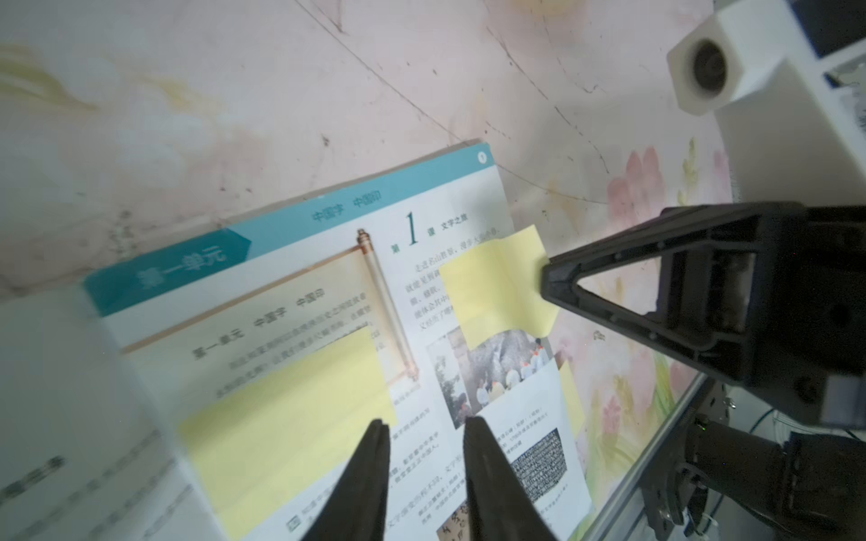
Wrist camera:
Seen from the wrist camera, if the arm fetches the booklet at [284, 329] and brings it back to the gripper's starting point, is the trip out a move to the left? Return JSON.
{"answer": "yes"}

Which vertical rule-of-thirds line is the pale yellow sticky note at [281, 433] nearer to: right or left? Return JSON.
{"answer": "left"}

